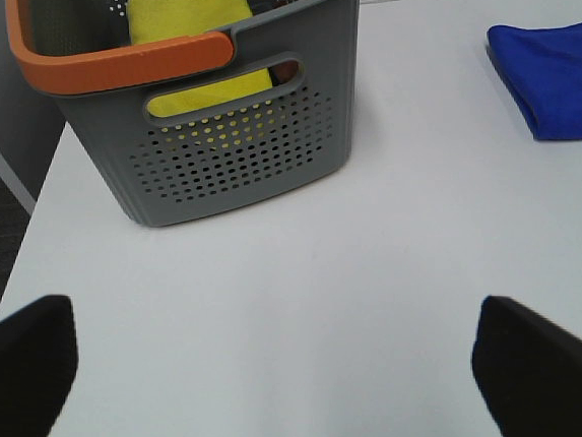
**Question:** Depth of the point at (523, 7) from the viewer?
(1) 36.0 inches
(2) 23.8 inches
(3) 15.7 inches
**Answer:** 2

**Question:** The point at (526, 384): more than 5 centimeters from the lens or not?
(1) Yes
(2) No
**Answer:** 1

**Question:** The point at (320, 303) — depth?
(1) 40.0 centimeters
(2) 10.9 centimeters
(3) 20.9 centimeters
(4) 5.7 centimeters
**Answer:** 1

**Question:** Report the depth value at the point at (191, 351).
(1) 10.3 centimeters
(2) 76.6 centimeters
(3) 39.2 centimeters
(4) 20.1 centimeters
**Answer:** 3

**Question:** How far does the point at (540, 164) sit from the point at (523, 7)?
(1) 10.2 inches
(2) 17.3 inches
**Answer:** 1

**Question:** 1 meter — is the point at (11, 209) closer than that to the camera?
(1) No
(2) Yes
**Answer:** 1

